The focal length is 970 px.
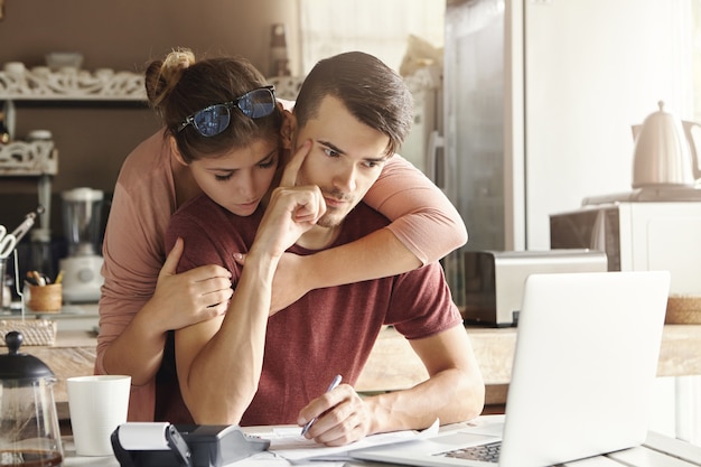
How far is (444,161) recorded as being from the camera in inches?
149

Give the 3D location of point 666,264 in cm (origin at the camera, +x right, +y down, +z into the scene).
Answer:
(94, 9, 289)

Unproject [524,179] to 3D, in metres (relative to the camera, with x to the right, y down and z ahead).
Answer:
(0.58, -0.18, 3.23)

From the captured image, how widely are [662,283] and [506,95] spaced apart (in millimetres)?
2021

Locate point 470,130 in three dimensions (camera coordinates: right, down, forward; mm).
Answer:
(439, -376, 3549)

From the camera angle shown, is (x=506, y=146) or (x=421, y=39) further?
(x=421, y=39)

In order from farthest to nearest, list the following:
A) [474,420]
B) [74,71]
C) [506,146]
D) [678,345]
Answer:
[74,71], [506,146], [678,345], [474,420]

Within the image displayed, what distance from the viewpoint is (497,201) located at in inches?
133

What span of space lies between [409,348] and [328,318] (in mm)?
799

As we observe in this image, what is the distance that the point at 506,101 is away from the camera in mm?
3238

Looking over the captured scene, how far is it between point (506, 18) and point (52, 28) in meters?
2.13

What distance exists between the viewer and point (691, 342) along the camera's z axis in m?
2.66

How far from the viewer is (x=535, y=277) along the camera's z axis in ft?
3.74

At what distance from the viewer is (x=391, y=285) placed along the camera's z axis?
1.80m

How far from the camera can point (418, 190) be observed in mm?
1789

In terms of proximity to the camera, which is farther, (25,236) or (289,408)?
(25,236)

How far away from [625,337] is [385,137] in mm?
539

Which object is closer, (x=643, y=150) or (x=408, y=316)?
(x=408, y=316)

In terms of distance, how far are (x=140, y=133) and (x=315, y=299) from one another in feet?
8.95

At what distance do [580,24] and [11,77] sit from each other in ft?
7.36

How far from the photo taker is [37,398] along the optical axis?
44.4 inches

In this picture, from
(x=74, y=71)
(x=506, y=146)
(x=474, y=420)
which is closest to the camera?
(x=474, y=420)

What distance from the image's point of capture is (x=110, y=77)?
4.02 m
